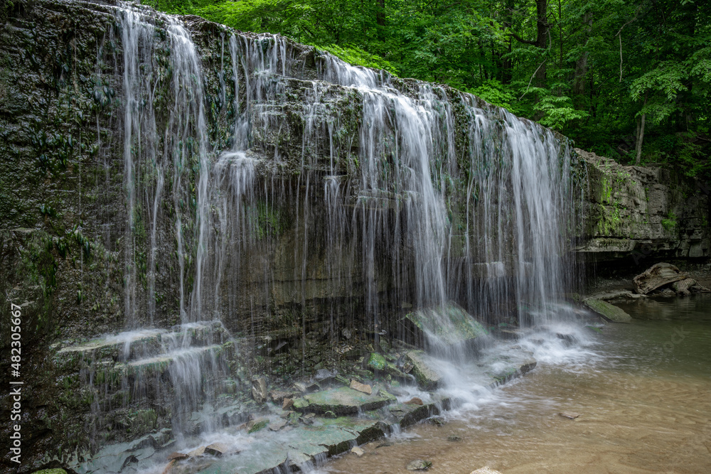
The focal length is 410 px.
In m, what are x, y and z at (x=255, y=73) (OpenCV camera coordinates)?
(-1.39, -2.27, 5.68)

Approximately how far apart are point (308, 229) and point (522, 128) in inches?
238

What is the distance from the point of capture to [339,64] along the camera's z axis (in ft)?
23.1

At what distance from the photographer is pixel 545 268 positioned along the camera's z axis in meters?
9.88

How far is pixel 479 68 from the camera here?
14.8m

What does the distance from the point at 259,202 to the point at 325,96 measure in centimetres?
180

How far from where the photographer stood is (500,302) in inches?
358

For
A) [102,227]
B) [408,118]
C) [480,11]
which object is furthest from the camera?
[480,11]

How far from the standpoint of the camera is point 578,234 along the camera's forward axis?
10.8m

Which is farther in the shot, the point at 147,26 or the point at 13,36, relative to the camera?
the point at 147,26

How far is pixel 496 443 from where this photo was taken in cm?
443

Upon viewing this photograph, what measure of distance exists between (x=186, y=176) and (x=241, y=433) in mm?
2996

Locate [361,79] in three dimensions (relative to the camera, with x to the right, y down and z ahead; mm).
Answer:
(106, -2766, 7203)

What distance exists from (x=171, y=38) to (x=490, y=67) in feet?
43.8

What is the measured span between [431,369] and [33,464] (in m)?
4.60

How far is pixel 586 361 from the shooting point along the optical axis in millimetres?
7395

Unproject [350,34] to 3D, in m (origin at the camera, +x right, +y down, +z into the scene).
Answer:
(-0.15, -5.87, 11.84)

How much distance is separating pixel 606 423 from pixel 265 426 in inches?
158

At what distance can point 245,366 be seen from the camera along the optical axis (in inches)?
200

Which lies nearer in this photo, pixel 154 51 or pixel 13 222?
pixel 13 222

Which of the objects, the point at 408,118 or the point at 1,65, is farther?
the point at 408,118

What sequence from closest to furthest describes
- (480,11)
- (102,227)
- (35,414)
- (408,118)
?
(35,414) → (102,227) → (408,118) → (480,11)

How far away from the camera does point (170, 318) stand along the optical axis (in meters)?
4.73
